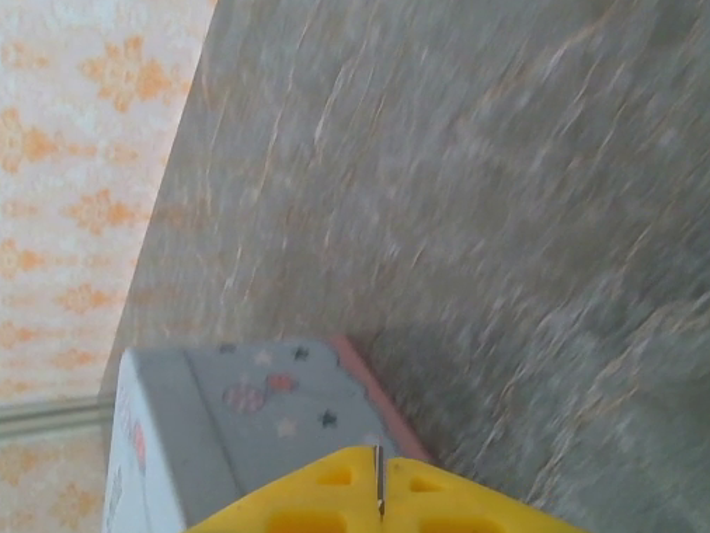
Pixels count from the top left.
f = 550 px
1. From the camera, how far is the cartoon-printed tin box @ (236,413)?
About 15.6 centimetres.
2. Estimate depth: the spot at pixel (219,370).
The depth is 16.9 centimetres.
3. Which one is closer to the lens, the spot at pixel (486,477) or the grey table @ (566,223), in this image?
Going with the grey table @ (566,223).
